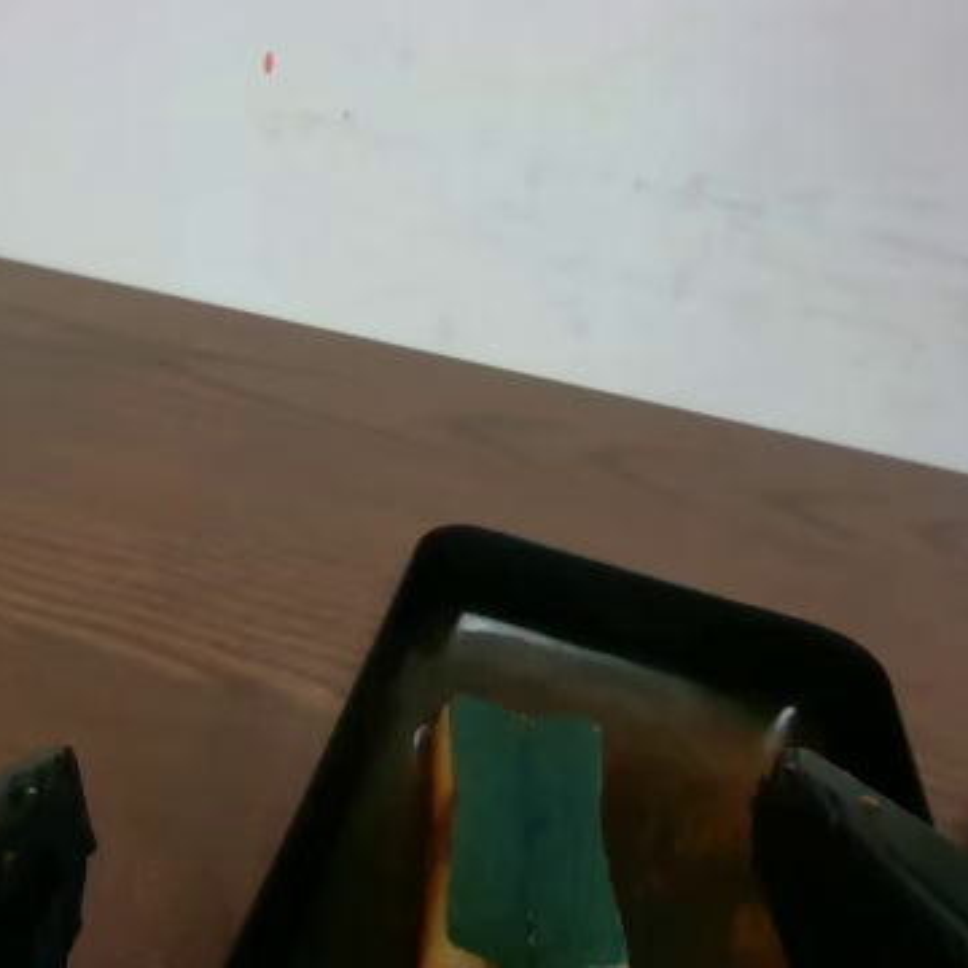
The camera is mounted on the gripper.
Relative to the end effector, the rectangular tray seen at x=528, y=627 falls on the right.
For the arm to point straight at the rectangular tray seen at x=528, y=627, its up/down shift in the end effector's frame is 14.7 cm down.
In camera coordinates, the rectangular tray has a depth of 37.3 cm.
